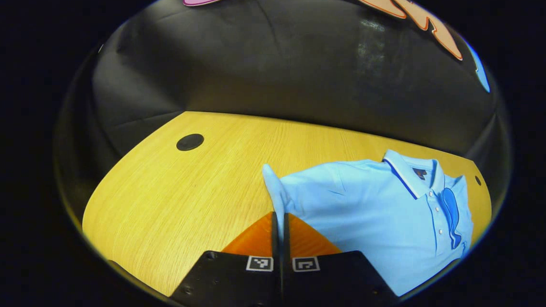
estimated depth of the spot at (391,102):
8.5 inches
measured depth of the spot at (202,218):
5.2 inches
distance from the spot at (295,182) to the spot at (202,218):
4.4 inches
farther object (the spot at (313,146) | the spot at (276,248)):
The spot at (313,146)
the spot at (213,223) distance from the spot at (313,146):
7.3 inches
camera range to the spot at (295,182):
6.8 inches
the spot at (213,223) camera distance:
5.1 inches
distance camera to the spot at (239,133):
10.3 inches
